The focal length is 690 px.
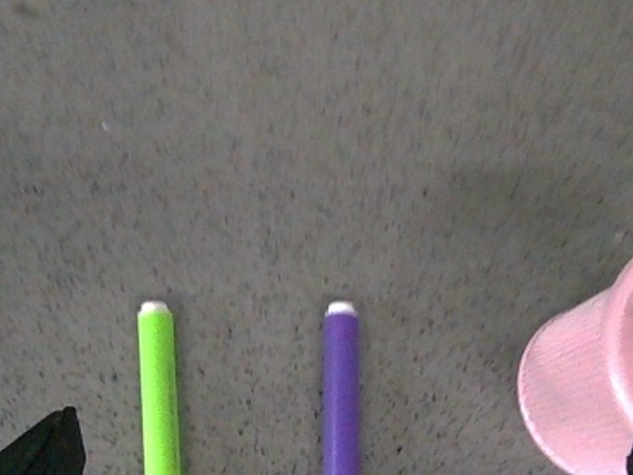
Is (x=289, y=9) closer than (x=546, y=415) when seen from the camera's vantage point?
No

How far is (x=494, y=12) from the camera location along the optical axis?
38.1 centimetres

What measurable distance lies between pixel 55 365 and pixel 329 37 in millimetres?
216

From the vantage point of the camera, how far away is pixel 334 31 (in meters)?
0.372

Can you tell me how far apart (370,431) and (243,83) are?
0.606 feet

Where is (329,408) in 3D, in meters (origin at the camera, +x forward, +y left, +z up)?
(0.286, -0.005, -0.072)

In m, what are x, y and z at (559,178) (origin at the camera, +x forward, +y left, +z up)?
(0.342, -0.118, 0.028)

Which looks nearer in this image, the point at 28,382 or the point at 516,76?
the point at 28,382

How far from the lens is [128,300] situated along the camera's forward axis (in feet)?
1.010

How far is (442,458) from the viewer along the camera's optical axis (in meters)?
0.286

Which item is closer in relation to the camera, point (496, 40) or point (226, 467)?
point (226, 467)

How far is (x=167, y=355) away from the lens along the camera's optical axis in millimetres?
289

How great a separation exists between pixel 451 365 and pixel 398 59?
16.3cm

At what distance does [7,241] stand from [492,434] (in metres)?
0.237

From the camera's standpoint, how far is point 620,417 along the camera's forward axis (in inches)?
8.04

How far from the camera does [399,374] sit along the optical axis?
300 mm

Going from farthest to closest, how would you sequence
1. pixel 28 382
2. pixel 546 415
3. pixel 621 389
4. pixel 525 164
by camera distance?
pixel 525 164, pixel 28 382, pixel 546 415, pixel 621 389

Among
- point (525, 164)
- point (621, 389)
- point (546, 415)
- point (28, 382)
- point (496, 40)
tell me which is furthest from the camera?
point (496, 40)

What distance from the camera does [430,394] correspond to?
297 mm

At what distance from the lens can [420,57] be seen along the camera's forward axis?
0.368 metres

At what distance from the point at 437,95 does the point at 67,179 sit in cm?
18.9

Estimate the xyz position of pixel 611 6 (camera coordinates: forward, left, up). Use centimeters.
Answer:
(38.6, -15.8, 12.4)

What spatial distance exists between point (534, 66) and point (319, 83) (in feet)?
0.368
